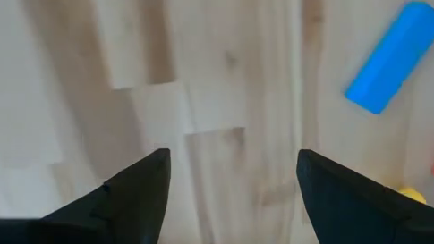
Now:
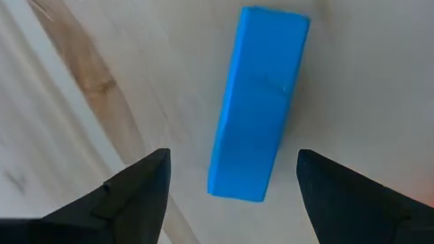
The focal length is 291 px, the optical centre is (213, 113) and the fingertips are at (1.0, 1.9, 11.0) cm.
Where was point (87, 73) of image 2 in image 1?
[309, 6]
